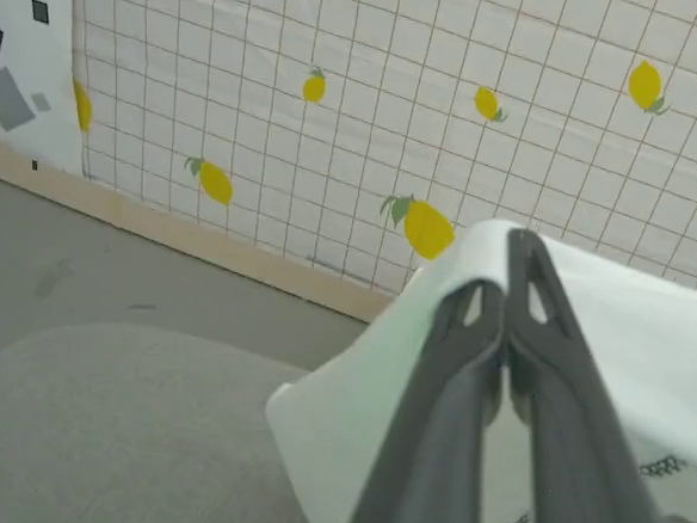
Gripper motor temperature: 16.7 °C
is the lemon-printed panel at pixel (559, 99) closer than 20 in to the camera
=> no
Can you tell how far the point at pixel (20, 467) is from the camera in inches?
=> 12.9 in
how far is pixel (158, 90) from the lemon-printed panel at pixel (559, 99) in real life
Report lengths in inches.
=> 23.3 in
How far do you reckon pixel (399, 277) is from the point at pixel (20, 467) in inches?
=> 25.4 in
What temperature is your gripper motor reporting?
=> 16.7 °C
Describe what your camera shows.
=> Dark grey gripper fingers are holding a pale, thin cloth or sheet in the foreground, above a grey surface. Behind it stands a white panel with a brown grid and yellow lemons, with a pale wooden strip along its bottom edge. Part of a white sheet with black and grey squares shows at the upper left.
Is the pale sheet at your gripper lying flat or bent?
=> It is bent, curving over where the gripper's fingers hold it.
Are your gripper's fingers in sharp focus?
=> No, they're blurry.
